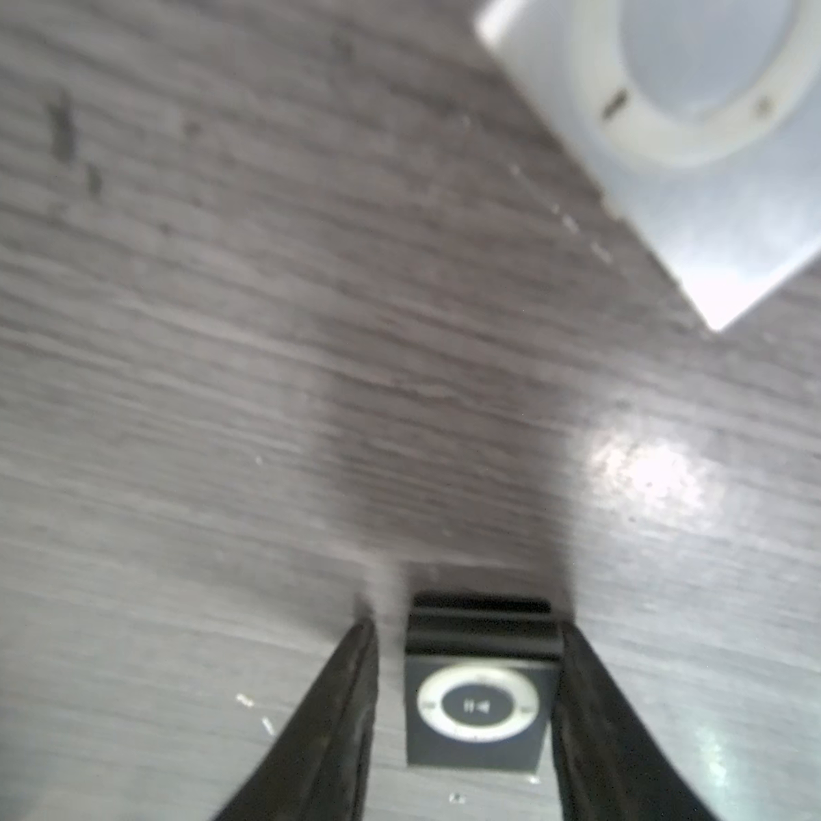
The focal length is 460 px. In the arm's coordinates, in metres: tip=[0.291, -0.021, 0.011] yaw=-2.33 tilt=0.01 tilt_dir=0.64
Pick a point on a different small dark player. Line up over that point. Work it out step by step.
Different small dark player: at (477, 711)
Going straight down, the gripper lands at: (453, 654)
Error right in the image ≈ 0.004 m
Error up in the image ≈ 0.001 m
Image right, in the arm's axes = (cos(yaw), sin(yaw)) = (cos(-2.33), sin(-2.33)) = (-0.688, -0.725)
Image up, in the arm's axes = (-sin(yaw), cos(yaw)) = (0.725, -0.688)
Move = error right · image right + error up · image up = 0.004 · (-0.688, -0.725) + 0.001 · (0.725, -0.688) = (-0.002, -0.004) m
New position = tip + move = (0.291, -0.021) + (-0.002, -0.004) = (0.289, -0.025) m
Distance to move = √((-0.002)² + (-0.004)²) = 0.004 m
Lined up to begin with (within 0.02 m)? 0.004 < 0.02, so yes
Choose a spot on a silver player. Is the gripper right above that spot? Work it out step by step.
Silver player: at (745, 156)
Going straight down, the gripper lands at: (453, 654)
Error right in the image ≈ 0.030 m
Error up in the image ≈ 0.088 m
Image right, in the arm's axes = (cos(yaw), sin(yaw)) = (cos(-2.33), sin(-2.33)) = (-0.688, -0.725)
Image up, in the arm's axes = (-sin(yaw), cos(yaw)) = (0.725, -0.688)
Move = error right · image right + error up · image up = 0.030 · (-0.688, -0.725) + 0.088 · (0.725, -0.688) = (0.043, -0.082) m
New position = tip + move = (0.291, -0.021) + (0.043, -0.082) = (0.334, -0.103) m
Distance to move = √(0.043² + (-0.082)²) = 0.093 m
Lined up (within 0.02 m)? 0.093 ≥ 0.02, so no
